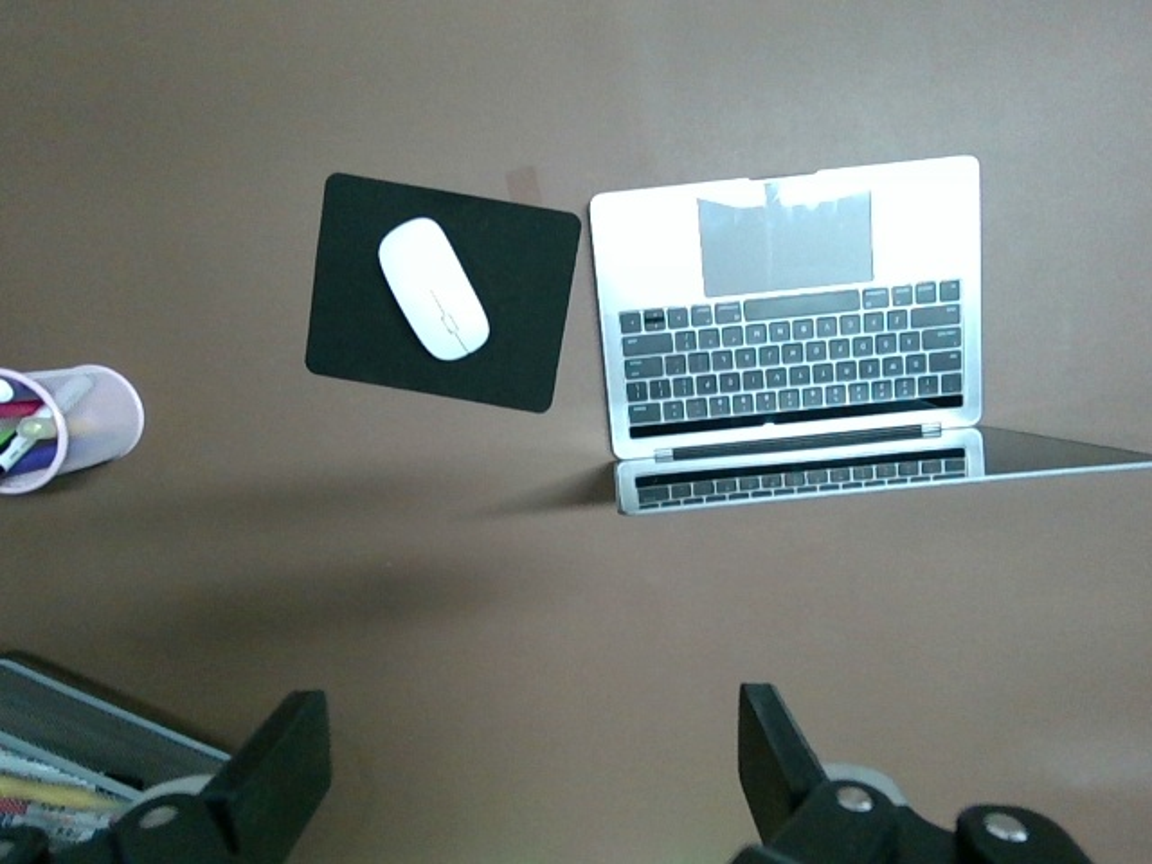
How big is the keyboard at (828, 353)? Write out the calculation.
Real span ~ 27.0 cm
Endpoints: (625, 374), (961, 340)
Apparent span = sqrt((961 - 625)**2 + (374 - 340)**2) = 338 px
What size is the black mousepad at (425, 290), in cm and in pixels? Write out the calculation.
Real span ~ 20.4 cm
Endpoints: (316, 272), (566, 314)
Apparent span = sqrt((566 - 316)**2 + (314 - 272)**2) = 254 px
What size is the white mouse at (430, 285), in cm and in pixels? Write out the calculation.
Real span ~ 11.1 cm
Endpoints: (400, 225), (465, 355)
Apparent span = sqrt((465 - 400)**2 + (355 - 225)**2) = 145 px
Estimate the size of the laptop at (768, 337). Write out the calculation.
Real span ~ 30.0 cm
Endpoints: (604, 353), (980, 318)
Apparent span = sqrt((980 - 604)**2 + (353 - 318)**2) = 378 px
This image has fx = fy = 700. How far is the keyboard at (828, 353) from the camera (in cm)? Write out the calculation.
Distance from the camera = focal length * real span / apparent span = 700 * 27.0 / 338 = 55.9 cm
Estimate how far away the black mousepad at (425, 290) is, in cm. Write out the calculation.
Distance from the camera = focal length * real span / apparent span = 700 * 20.4 / 254 = 56.2 cm
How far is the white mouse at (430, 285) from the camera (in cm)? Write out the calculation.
Distance from the camera = focal length * real span / apparent span = 700 * 11.1 / 145 = 53.6 cm
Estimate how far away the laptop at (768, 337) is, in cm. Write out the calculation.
Distance from the camera = focal length * real span / apparent span = 700 * 30.0 / 378 = 55.6 cm
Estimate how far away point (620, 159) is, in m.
0.54
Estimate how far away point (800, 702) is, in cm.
61.2
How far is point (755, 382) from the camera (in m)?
0.56
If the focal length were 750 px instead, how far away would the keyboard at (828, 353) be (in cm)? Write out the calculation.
Distance from the camera = focal length * real span / apparent span = 750 * 27.0 / 338 = 59.9 cm
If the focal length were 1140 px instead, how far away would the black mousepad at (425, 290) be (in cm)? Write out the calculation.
Distance from the camera = focal length * real span / apparent span = 1140 * 20.4 / 254 = 91.6 cm
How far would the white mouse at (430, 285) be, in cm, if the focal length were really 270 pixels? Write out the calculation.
Distance from the camera = focal length * real span / apparent span = 270 * 11.1 / 145 = 20.7 cm
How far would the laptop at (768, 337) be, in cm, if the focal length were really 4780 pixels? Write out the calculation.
Distance from the camera = focal length * real span / apparent span = 4780 * 30.0 / 378 = 379.4 cm
